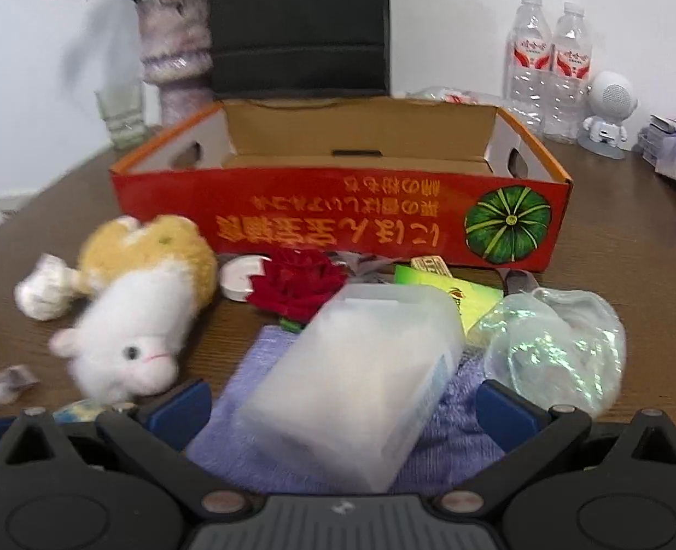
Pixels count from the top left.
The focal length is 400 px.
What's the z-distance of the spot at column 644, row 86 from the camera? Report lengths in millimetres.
480 millimetres
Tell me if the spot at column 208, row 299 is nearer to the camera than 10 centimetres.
no
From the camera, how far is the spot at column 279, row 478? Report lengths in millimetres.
155 millimetres
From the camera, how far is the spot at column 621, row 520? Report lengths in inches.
1.6 inches
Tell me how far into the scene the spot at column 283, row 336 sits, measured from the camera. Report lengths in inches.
8.9 inches
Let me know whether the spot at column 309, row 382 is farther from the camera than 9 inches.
no
